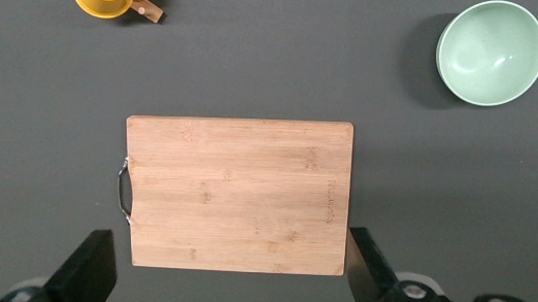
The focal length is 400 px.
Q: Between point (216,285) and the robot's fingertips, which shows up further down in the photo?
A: Point (216,285)
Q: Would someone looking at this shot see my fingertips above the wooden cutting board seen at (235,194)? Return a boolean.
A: False
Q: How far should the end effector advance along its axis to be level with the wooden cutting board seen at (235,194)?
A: 17 inches
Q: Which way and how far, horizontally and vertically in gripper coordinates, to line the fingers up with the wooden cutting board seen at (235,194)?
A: 1 inch left / 4 inches down
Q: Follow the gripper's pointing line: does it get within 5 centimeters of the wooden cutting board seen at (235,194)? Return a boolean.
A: False
